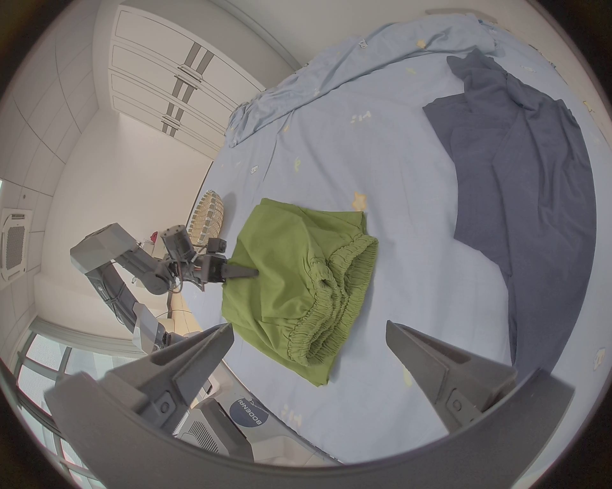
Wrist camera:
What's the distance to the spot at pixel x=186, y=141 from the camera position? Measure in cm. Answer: The spot at pixel x=186, y=141 sits about 165.6 centimetres away.
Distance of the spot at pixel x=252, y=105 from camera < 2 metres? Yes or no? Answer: yes
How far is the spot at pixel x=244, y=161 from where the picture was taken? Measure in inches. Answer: Somewhere near 25.9 inches.
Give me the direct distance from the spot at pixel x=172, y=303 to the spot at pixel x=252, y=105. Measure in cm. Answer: Straight line: 370.8 centimetres.
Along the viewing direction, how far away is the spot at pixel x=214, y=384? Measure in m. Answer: About 0.305 metres from the camera.
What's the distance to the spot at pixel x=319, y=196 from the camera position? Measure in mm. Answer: Somewhere near 321 millimetres.
